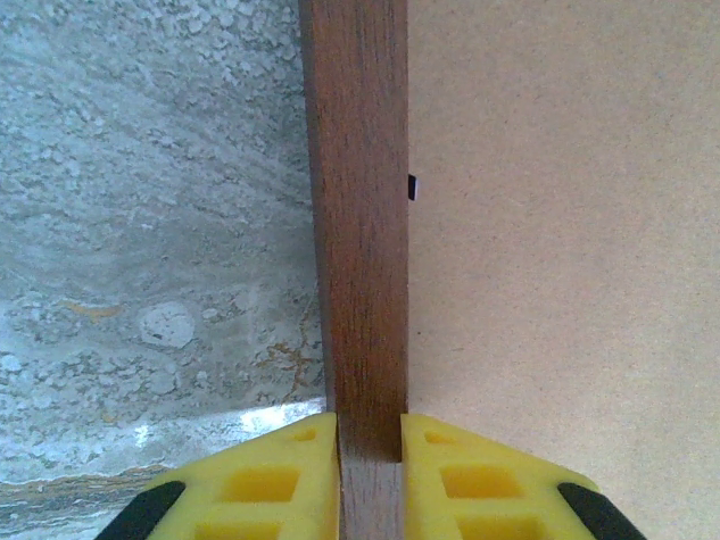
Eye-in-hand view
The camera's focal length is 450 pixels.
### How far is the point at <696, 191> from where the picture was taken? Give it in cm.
about 10.6cm

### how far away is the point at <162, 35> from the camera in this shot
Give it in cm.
about 7.5cm

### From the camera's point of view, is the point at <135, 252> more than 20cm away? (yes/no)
no

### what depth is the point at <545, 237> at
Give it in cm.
about 10.0cm

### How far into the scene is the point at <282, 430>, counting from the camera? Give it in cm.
about 8.1cm

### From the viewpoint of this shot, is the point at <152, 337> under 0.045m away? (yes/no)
no

